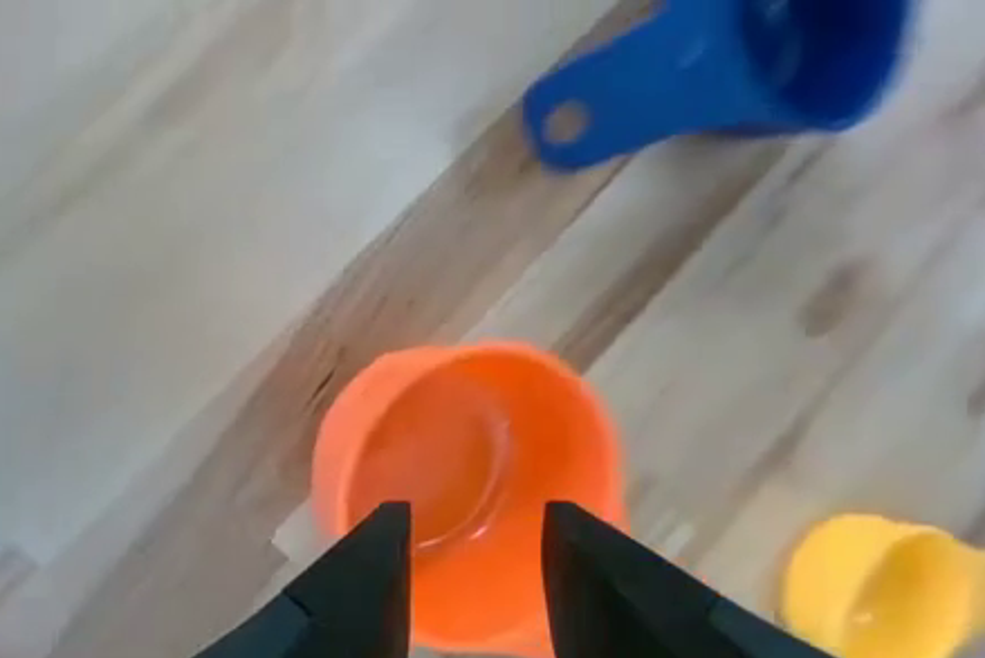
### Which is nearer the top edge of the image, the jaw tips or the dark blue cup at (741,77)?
the dark blue cup at (741,77)

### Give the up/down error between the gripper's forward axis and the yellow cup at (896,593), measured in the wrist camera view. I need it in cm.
down by 13.1

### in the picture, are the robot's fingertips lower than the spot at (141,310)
yes

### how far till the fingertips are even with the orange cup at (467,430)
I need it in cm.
13.3

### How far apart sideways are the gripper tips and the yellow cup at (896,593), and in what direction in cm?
right by 20.1

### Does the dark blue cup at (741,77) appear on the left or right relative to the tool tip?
right

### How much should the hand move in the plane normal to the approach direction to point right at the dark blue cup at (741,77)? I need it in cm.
right by 8.4, up by 7.5

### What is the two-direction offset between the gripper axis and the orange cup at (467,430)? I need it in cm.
right by 0.6, down by 3.5

